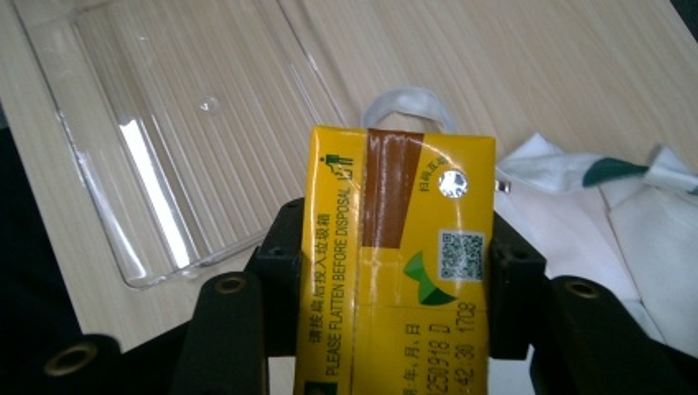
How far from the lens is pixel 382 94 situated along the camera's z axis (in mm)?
292

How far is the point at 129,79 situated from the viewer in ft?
0.961

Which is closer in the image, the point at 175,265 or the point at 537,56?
the point at 175,265

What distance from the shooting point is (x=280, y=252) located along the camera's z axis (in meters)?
0.075

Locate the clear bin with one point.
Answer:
(165, 140)

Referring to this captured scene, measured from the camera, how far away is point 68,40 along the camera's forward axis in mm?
295

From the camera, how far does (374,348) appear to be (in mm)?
74

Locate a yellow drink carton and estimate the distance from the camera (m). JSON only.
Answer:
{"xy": [399, 247], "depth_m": 0.076}

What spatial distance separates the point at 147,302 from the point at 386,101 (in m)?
0.243

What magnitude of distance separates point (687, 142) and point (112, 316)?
499mm

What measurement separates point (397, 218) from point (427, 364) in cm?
3.1

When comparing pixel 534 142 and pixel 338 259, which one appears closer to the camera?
pixel 338 259

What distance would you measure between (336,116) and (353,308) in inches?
9.66

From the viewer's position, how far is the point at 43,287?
1.052ft

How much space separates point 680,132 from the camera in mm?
319

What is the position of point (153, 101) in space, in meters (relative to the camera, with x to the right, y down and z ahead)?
(-0.159, -0.079, 0.292)

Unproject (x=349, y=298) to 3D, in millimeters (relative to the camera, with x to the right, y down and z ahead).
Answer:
(0, 21, 75)

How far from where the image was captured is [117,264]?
269 mm

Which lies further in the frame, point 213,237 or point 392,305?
point 213,237
